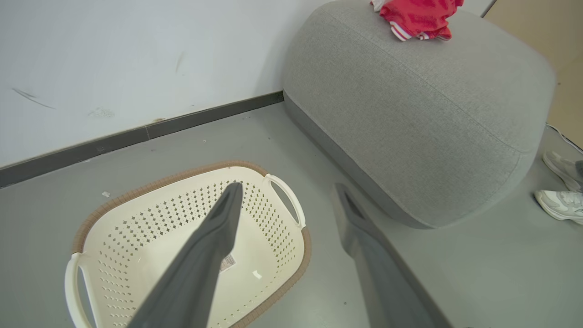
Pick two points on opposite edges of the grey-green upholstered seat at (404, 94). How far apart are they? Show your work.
Physical size ≈ 51.6 cm
Edges: (302, 26), (525, 175)
Size in pixels = sqrt((525 - 302)^2 + (175 - 26)^2) = 268 px
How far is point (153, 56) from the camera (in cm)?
41.2
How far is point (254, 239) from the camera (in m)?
0.453
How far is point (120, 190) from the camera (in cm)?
45.5
